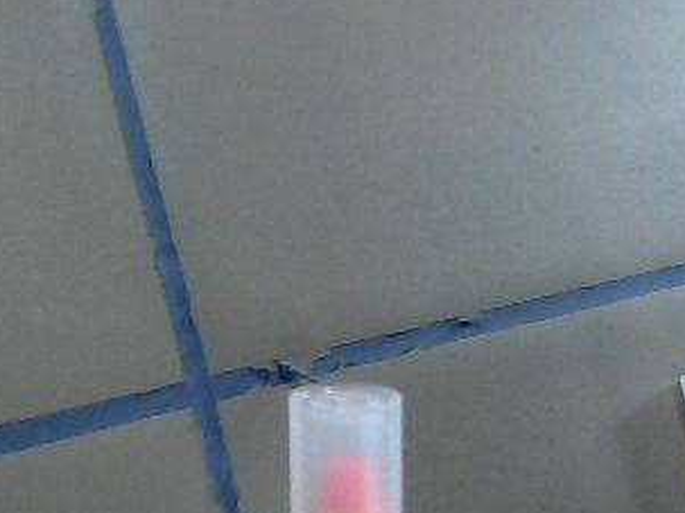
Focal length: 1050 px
Input: Quick one: depth of the spot at pixel (543, 14)? Reply in plain English.
Output: 54.8cm.
Input: distance from camera to the spot at pixel (163, 240)? Reply in plain English.
Output: Its depth is about 40.8cm.
Input: Give the depth of the spot at pixel (337, 127) relative to the camera. Reply in plain English.
Output: Its depth is about 46.4cm.
Input: Next, the distance between the spot at pixel (337, 127) and the spot at pixel (163, 240). Reply in plain English.
Output: roughly 10.2cm
